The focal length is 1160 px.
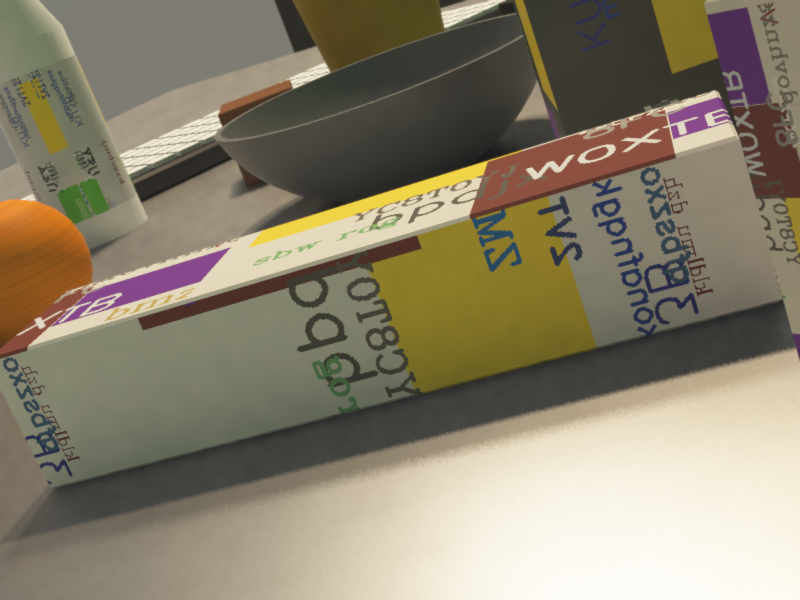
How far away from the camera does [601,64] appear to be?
0.35 metres

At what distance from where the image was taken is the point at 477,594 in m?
0.19

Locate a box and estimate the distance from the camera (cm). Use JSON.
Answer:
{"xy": [398, 295], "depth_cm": 26.3}

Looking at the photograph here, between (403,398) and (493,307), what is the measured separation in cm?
3.2

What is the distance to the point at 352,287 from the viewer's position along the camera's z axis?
0.865 ft

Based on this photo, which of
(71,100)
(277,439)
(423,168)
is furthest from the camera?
(71,100)

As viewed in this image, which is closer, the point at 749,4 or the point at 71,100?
the point at 749,4

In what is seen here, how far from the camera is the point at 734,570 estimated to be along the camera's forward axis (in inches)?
6.70

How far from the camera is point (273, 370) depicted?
275 mm

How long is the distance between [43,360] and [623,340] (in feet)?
0.46

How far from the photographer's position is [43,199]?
0.60 metres

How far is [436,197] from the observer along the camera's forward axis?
27.9cm

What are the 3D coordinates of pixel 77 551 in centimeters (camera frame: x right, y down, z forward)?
(-7.2, 5.6, 25.8)

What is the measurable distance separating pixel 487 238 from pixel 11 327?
0.24m

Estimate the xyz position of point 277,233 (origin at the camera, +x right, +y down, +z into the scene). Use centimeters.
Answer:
(-3.2, -1.7, 30.3)

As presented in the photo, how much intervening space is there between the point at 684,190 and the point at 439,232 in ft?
0.17

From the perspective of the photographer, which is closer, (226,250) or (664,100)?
(226,250)

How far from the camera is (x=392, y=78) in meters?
0.55
